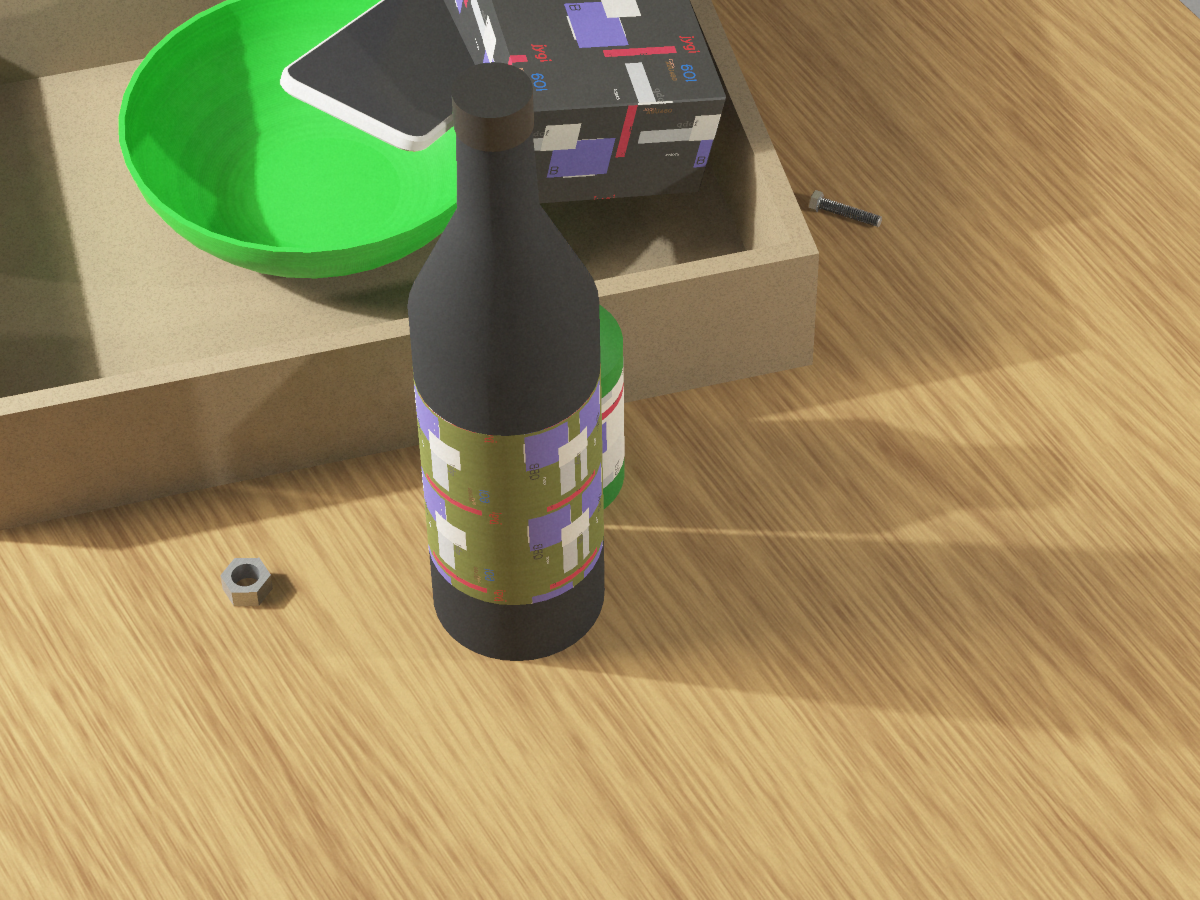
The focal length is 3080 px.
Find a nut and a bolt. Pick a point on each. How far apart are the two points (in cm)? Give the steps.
Nut: at (243, 572), depth ≈ 136.6 cm
Bolt: at (842, 209), depth ≈ 150.5 cm
Gap across the image ≈ 32.5 cm
Depth gap = 150.5 - 136.6 = 13.9 cm
Straight-line distance = √(gap across the image² + depth gap²) = √(32.5² + 13.9²) = 35.3 cm
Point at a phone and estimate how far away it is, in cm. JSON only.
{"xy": [387, 72], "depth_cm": 143.3}
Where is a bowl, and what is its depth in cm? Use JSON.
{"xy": [274, 149], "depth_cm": 153.6}
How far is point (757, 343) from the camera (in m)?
1.426
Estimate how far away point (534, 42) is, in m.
1.414
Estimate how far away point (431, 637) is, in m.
1.347
